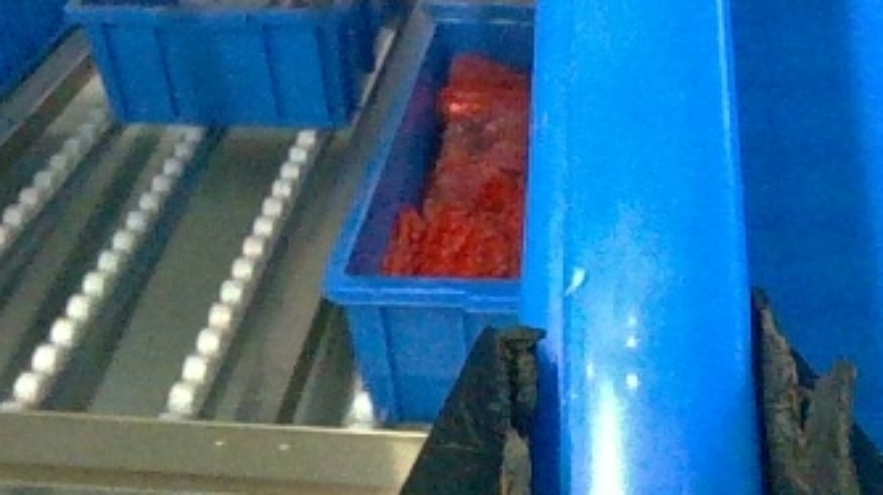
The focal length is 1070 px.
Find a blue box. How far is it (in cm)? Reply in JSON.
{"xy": [186, 59], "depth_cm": 129.2}
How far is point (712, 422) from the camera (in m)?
0.083
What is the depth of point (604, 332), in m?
0.087
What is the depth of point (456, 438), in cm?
7.8
